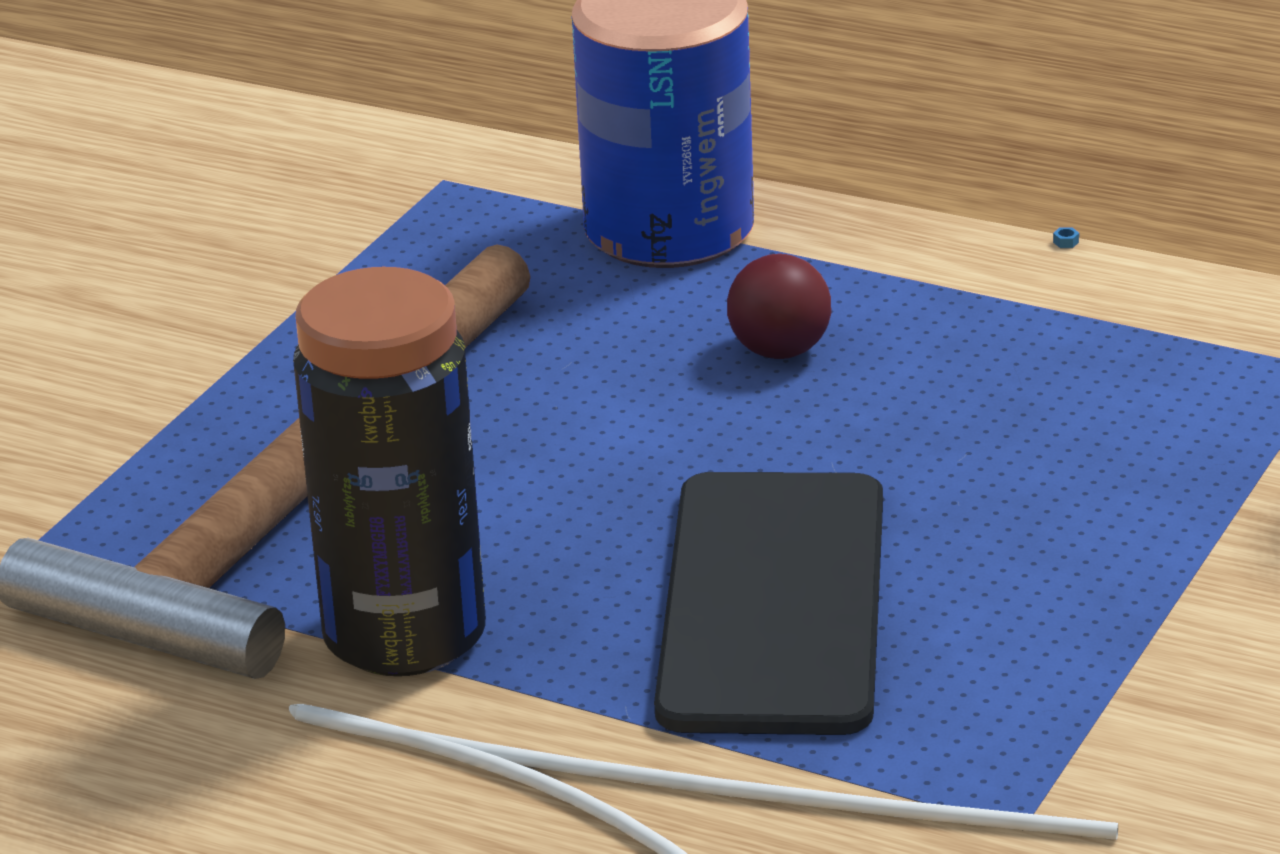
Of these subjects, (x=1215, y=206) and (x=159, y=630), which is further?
(x=1215, y=206)

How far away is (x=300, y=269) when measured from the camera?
1.647 m

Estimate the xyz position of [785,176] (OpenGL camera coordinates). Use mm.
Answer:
(125, 215, -3288)

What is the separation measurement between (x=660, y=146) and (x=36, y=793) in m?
0.419

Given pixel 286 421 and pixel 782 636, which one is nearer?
pixel 782 636

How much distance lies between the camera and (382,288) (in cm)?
134.2

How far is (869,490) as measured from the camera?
4.805ft

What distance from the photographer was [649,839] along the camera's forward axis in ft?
4.247

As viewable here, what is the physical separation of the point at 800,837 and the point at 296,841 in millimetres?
173

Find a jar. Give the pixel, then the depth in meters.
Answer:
(389, 470), 1.334 meters

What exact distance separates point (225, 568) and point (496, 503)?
0.371ft

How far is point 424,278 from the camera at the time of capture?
1346mm

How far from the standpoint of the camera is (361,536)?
4.430 ft

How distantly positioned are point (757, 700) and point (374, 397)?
0.174 m

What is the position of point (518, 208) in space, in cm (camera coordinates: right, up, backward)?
(-5.4, 9.6, -168.4)

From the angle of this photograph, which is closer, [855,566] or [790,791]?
[790,791]

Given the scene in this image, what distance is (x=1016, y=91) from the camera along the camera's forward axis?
340.5cm

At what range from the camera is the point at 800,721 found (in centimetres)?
134.4
